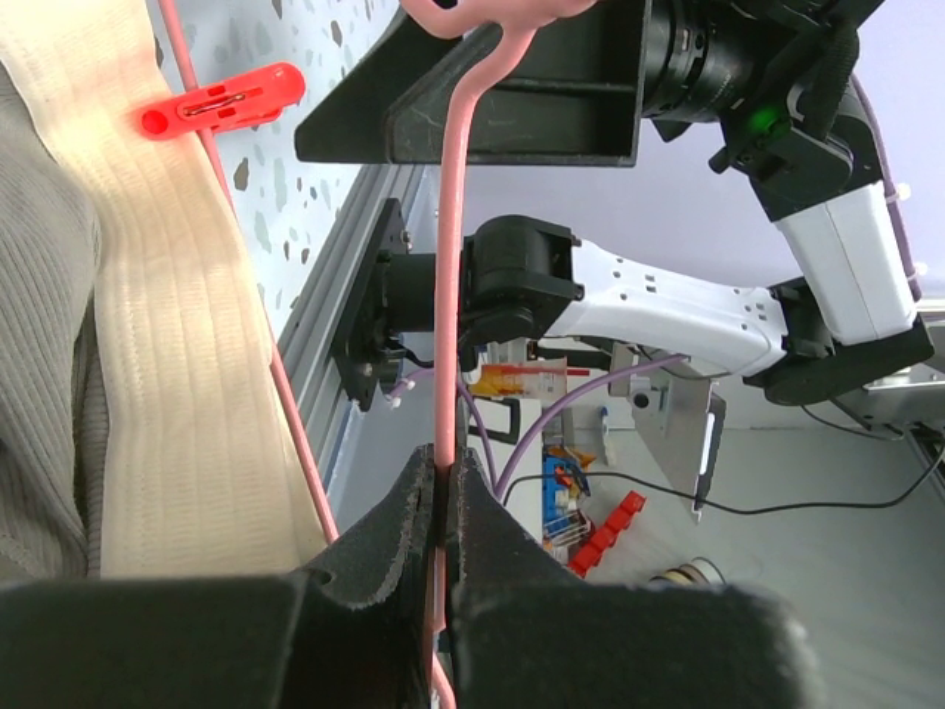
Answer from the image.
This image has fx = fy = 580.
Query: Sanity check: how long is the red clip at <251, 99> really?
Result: roughly 4.8 cm
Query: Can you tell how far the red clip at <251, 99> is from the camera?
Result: roughly 16.9 cm
